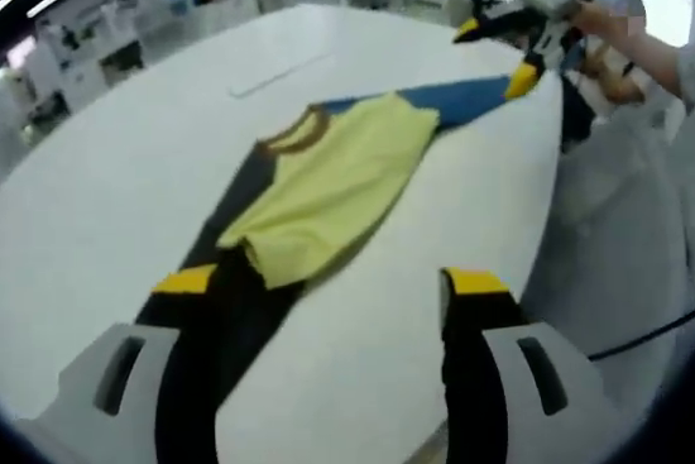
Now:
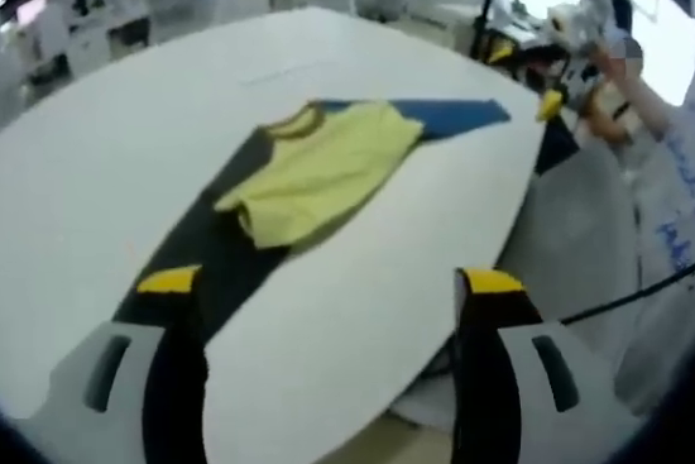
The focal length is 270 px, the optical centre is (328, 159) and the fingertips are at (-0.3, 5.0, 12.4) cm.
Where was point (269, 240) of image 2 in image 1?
[281, 277]
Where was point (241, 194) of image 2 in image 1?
[245, 225]
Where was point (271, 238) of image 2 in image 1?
[283, 275]
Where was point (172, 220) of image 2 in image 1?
[175, 262]
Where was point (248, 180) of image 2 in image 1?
[251, 207]
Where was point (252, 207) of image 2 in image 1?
[257, 242]
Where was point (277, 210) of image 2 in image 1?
[286, 240]
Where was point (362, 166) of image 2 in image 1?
[375, 173]
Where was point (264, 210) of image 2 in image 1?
[271, 242]
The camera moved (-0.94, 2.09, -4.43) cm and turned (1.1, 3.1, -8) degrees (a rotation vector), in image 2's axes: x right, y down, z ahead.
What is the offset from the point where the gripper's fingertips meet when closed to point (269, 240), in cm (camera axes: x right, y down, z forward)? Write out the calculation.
Match in image 1: (281, 277)
Lens distortion: too large to triangulate
Depth ≈ 25.9 cm
Right of the camera ≈ -5.9 cm
Down from the camera ≈ 8.2 cm
From the fingertips = (right, down, depth) − fingertips = (-5.9, 8.2, 25.9) − (-0.3, 5.0, 12.4) = (-5.6, 3.2, 13.5) cm
Between the fingers? no
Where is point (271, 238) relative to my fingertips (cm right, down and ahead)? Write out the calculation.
Match in image 1: (283, 275)
Lens distortion: too large to triangulate
Depth ≈ 26.1 cm
Right of the camera ≈ -5.8 cm
Down from the camera ≈ 8.0 cm
From the fingertips = (right, down, depth) − fingertips = (-5.8, 8.0, 26.1) − (-0.3, 5.0, 12.4) = (-5.5, 3.0, 13.7) cm
Between the fingers? no
